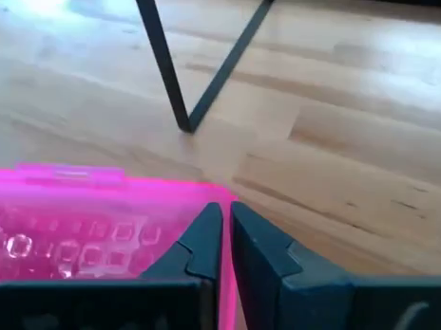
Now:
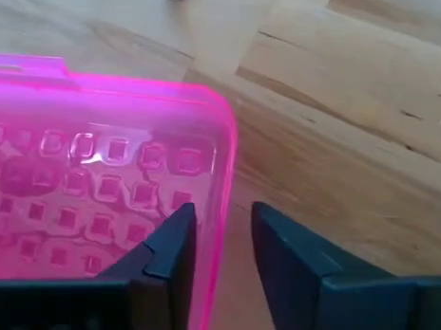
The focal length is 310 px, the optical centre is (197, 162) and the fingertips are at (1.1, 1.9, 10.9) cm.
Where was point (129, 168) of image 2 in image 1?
[157, 247]
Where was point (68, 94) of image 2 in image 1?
[119, 193]
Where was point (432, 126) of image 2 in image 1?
[367, 212]
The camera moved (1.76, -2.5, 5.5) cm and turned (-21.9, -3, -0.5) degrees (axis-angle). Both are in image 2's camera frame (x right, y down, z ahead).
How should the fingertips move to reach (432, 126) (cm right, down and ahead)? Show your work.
Match in image 1: (367, 212)
Lens distortion: small
Without the rotation = (367, 212) rotated by (21.9, 3, 0.5) degrees = (391, 93)
Disparity in x = 391 − 432 = -41 px
Pixels from centre = 391 − 197 = 194 px
Depth = (focal length × move right − pixels from centre × move ahead) / disparity = (310 × 1.76 − 194 × 5.5) / (-41) = (545.6 − 1067) / (-41) = -521.4 / (-41) = 12.7 cm
Right of the camera ≈ 9.8 cm
Down from the camera ≈ -1.5 cm
From the fingertips = (right, down, depth) − fingertips = (9.8, -1.5, 12.7) − (1.1, 1.9, 10.9) = (8.7, -3.4, 1.8) cm
Would the fingertips close on that exact spot? no
